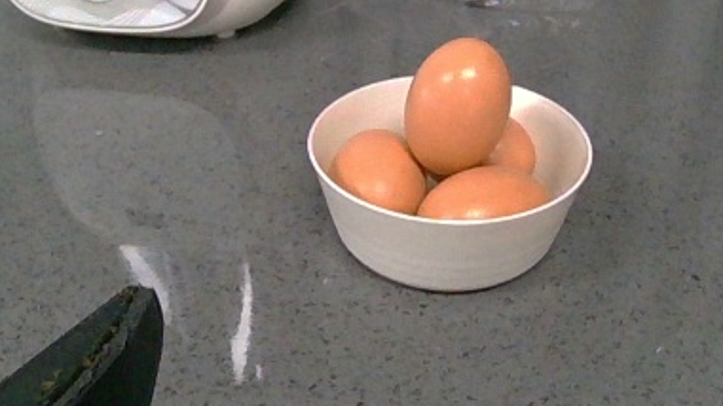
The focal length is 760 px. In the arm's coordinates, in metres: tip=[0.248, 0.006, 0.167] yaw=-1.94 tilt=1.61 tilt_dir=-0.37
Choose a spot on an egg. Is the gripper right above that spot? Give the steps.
Egg: at (458, 103)
Where the gripper would land: below the picture
Offset right in the picture ~ 0.017 m
Offset up in the picture ~ 0.195 m
Picture right, in the arm's axes = (cos(yaw), sin(yaw)) = (cos(-1.94), sin(-1.94)) = (-0.361, -0.933)
Picture up, in the arm's axes = (-sin(yaw), cos(yaw)) = (0.933, -0.361)
Move = offset right * picture right + offset up * picture up = 0.017 * (-0.361, -0.933) + 0.195 * (0.933, -0.361) = (0.176, -0.086) m
New position = tip + move = (0.248, 0.006) + (0.176, -0.086) = (0.424, -0.080) m
Length of the move = sqrt(0.176**2 + (-0.086)**2) = 0.196 m
Lined up (within 0.02 m)? 0.196 >= 0.02, so no
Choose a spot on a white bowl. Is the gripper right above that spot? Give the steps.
White bowl: at (446, 224)
Where the gripper would land: below the picture
Offset right in the picture ~ 0.009 m
Offset up in the picture ~ 0.148 m
Picture right, in the arm's axes = (cos(yaw), sin(yaw)) = (cos(-1.94), sin(-1.94)) = (-0.361, -0.933)
Picture up, in the arm's axes = (-sin(yaw), cos(yaw)) = (0.933, -0.361)
Move = offset right * picture right + offset up * picture up = 0.009 * (-0.361, -0.933) + 0.148 * (0.933, -0.361) = (0.135, -0.062) m
New position = tip + move = (0.248, 0.006) + (0.135, -0.062) = (0.383, -0.056) m
Length of the move = sqrt(0.135**2 + (-0.062)**2) = 0.149 m
Lined up (within 0.02 m)? 0.149 >= 0.02, so no
